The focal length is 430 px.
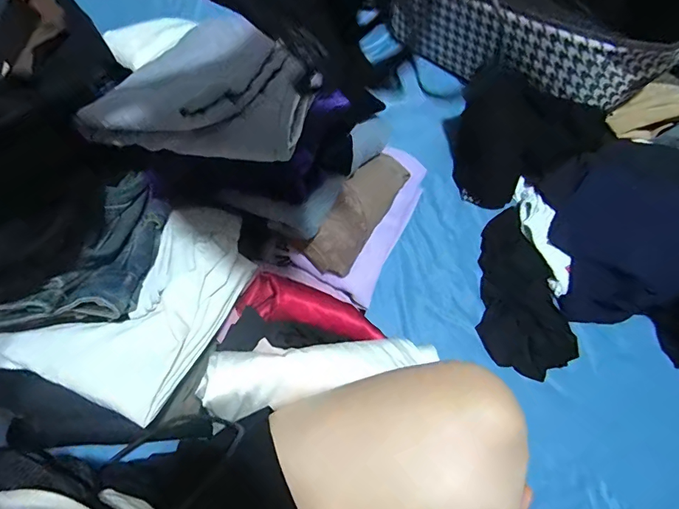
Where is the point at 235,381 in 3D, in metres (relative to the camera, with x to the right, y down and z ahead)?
(-0.106, 0.131, 0.443)

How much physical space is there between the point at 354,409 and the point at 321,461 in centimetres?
5.2

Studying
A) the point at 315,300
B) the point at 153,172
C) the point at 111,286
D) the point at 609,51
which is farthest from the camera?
the point at 609,51

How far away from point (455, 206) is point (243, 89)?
396 mm

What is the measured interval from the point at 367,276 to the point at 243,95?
0.282m

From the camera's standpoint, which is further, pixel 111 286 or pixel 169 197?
pixel 169 197

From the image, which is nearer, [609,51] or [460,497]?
[460,497]

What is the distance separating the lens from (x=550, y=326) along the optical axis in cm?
58.1

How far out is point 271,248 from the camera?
0.577 m

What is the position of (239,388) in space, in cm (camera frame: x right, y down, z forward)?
(-10.2, 13.7, 44.2)

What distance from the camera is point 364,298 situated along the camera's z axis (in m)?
0.575

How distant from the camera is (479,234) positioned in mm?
682

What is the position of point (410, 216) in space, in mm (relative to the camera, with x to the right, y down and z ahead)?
(111, -59, 672)

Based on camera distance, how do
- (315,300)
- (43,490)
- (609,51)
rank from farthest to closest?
(609,51), (315,300), (43,490)

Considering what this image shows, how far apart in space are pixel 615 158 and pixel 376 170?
0.356 m

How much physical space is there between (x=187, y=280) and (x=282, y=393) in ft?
0.509

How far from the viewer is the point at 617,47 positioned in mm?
592

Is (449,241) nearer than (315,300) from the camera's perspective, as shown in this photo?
No

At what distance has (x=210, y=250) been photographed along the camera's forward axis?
0.481m

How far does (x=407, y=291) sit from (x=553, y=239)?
0.782 ft

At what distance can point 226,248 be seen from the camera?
0.492 metres

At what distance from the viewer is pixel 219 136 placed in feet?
1.349

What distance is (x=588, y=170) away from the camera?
0.651m
